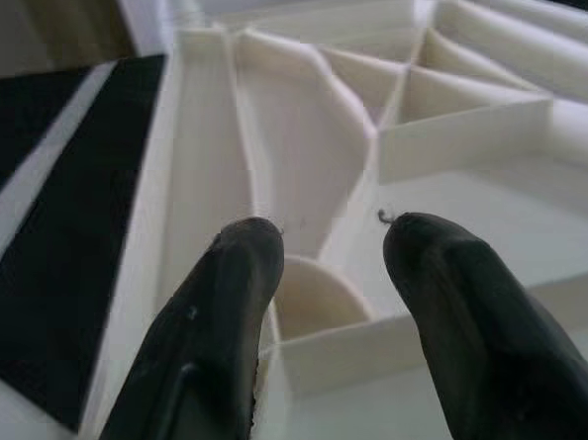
For the spot at pixel [271, 284] versus the spot at pixel [484, 310], closer to the camera is the spot at pixel [484, 310].
The spot at pixel [233, 252] and the spot at pixel [245, 436] sit about 3.1 centimeters from each other.
The distance from the camera to the spot at pixel [245, 436] is 6.7 centimeters.
The depth of the spot at pixel [441, 9] is 38.9 centimeters.
In this image, the depth of the spot at pixel [451, 415] is roughly 7.0 centimeters.
Measured from the camera, the spot at pixel [233, 252] is 7.6 centimeters away.
